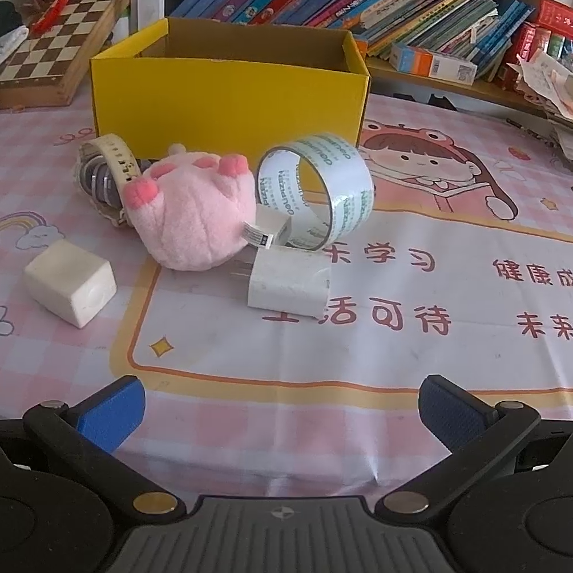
If the screen darkens row by row starting at the top, which of the cream strap at <109, 172> or the white charger at <289, 281> goes dark first? the cream strap
If something is placed just left of the white charger at <289, 281> in the picture, is it on the side of the white charger at <289, 281> that faces the pink plush paw at <194, 218>? yes
If one sentence says the pink plush paw at <194, 218> is not left of centre and another says the pink plush paw at <194, 218> is not right of centre, which sentence is wrong, the first or the second? the first
